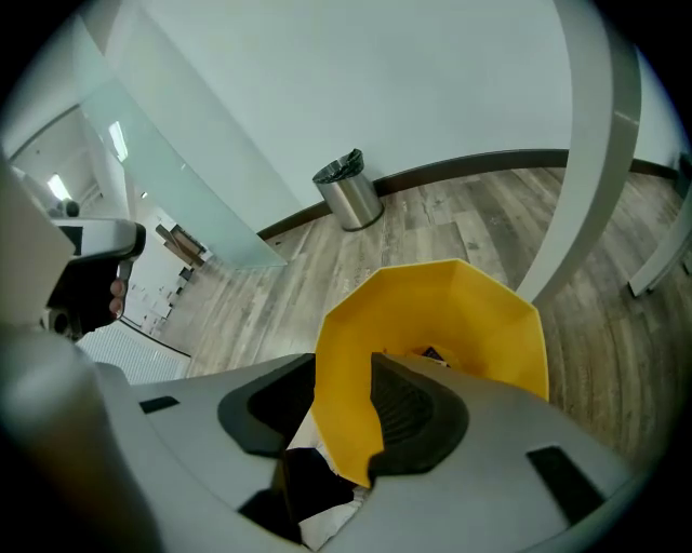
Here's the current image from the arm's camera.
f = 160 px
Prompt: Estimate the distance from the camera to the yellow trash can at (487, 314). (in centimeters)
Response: around 15.1 centimetres

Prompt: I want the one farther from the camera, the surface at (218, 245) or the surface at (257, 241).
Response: the surface at (218, 245)

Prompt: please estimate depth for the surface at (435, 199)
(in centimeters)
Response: around 63.8 centimetres

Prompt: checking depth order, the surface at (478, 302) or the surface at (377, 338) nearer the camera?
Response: the surface at (478, 302)

